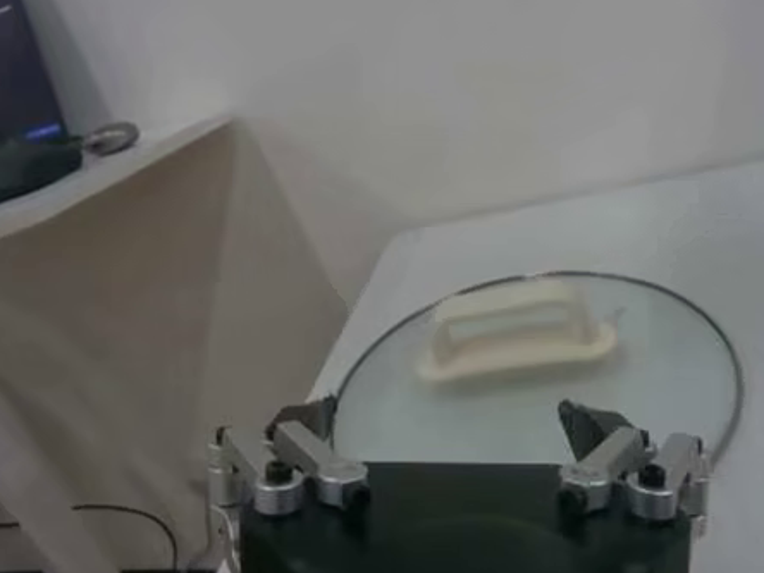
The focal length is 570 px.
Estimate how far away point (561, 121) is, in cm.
64.1
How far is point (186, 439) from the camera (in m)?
1.026
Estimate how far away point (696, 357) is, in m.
0.367
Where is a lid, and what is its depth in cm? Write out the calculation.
Location: (415, 417)
Opposite edges: (355, 367), (739, 367)
Size in the image = 739 - 355 = 384 px
Real size ~ 28.0 cm
Distance from the camera = focal length * real size / size in the image = 570 * 28.0 / 384 = 41.6 cm
